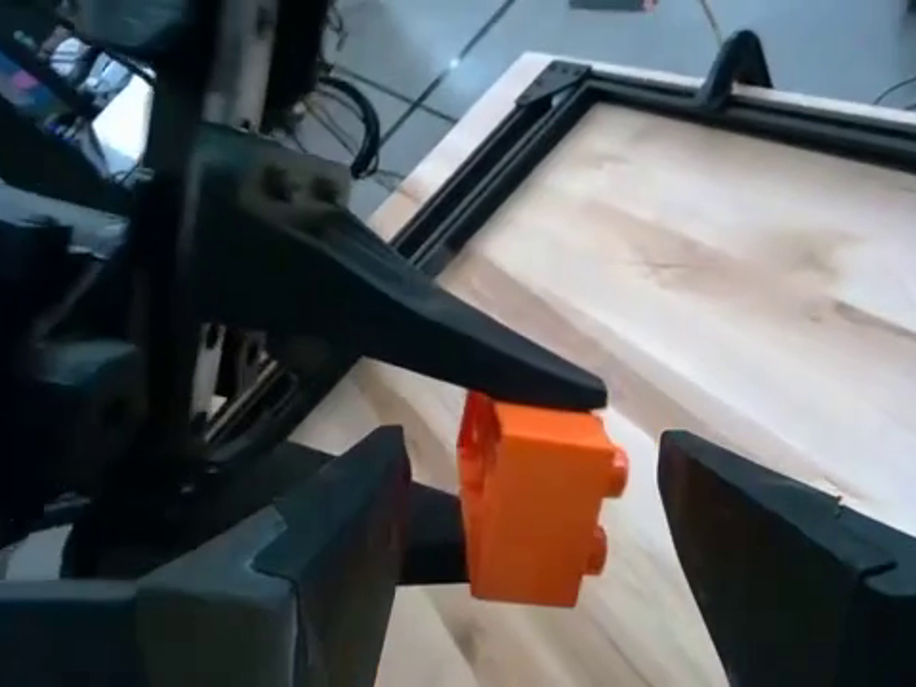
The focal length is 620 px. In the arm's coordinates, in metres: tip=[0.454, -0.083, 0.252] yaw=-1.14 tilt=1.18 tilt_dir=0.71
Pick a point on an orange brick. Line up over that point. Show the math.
Orange brick: at (541, 499)
Going straight down, the gripper lands at: (538, 452)
Gap right in the picture ≈ -0.004 m
Gap up in the picture ≈ -0.006 m
Picture right, in the arm's axes = (cos(yaw), sin(yaw)) = (cos(-1.14), sin(-1.14)) = (0.418, -0.909)
Picture up, in the arm's axes = (-sin(yaw), cos(yaw)) = (0.909, 0.418)
Move = gap right × picture right + gap up × picture up = -0.004 × (0.418, -0.909) + (-0.006) × (0.909, 0.418) = (-0.007, 0.001) m
Target = tip + move = (0.454, -0.083) + (-0.007, 0.001) = (0.447, -0.082) m
Length of the move = √((-0.007)² + 0.001²) = 0.007 m
Already lined up (within 0.02 m)? 0.007 < 0.02, so yes
